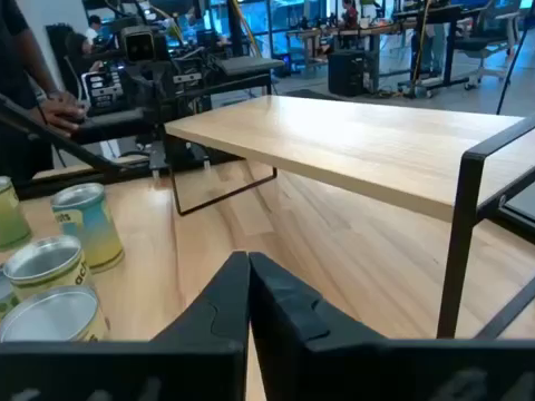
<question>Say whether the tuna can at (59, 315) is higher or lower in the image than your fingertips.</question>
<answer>Lower</answer>
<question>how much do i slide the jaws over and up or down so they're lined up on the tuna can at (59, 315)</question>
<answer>116 mm to the left, 100 mm down</answer>
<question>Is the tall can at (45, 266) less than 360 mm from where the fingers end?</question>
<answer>Yes</answer>
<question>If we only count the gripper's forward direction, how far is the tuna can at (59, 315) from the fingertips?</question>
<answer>About 103 mm</answer>
